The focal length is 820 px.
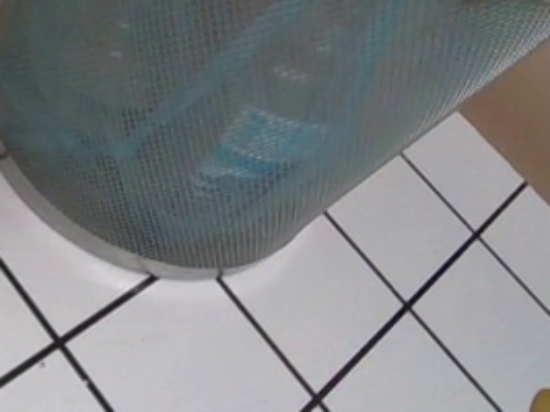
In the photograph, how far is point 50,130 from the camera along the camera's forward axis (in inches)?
14.56

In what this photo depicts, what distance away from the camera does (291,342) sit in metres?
0.453

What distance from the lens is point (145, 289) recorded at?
0.422 metres

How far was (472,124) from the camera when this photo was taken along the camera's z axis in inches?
26.18

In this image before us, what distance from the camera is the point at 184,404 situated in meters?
0.400

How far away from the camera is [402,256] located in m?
0.536

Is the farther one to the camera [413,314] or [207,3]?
[413,314]

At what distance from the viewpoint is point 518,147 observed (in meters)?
0.714

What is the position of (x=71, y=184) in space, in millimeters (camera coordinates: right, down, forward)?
(-98, -10, 385)

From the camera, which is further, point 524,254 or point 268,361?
point 524,254

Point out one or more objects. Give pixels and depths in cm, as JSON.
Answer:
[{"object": "bin", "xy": [229, 106], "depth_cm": 31.5}]

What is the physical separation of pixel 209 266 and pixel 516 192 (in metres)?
0.301

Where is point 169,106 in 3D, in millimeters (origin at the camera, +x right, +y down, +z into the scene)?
(-42, -40, 322)

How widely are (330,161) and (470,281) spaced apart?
0.762 ft

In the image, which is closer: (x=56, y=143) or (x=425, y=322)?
(x=56, y=143)

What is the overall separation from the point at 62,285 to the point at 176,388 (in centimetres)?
7.4

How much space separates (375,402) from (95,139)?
0.217 meters

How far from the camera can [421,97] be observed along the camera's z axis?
0.319 meters
